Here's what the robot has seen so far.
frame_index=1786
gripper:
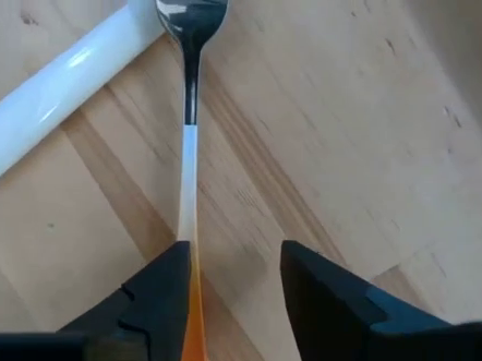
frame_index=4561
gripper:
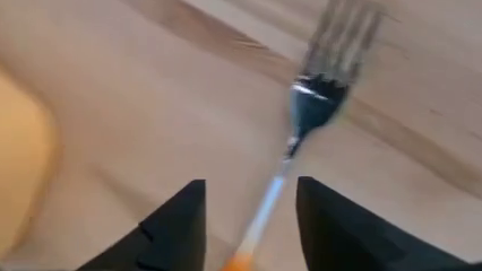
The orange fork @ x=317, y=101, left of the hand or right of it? right
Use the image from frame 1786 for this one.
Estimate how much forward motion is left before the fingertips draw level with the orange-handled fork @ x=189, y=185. 0.4 inches
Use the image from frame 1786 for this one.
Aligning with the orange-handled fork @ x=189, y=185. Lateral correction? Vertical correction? left: 0.6 inches; up: 0.8 inches
